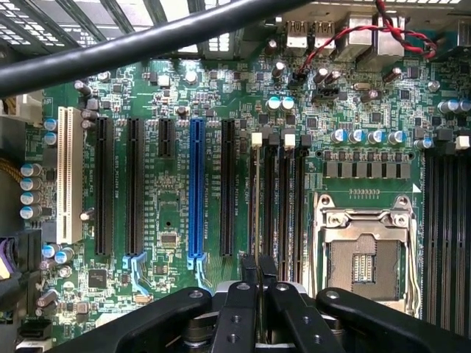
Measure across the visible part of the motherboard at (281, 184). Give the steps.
Actual size ≈ 27.1 cm
Edges: (24, 203), (424, 174)
Apparent size = √((424 − 24)² + (203 − 174)²) = 401 px
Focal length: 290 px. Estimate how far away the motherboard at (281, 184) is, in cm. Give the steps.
Distance from the camera = focal length × actual size ÷ apparent size = 290 × 27.1 ÷ 401 = 19.6 cm
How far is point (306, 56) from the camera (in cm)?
19.8
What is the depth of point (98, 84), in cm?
19.4
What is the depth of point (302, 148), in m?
0.186
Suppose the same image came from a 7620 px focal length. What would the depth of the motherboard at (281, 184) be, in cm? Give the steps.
Distance from the camera = focal length × actual size ÷ apparent size = 7620 × 27.1 ÷ 401 = 515.0 cm
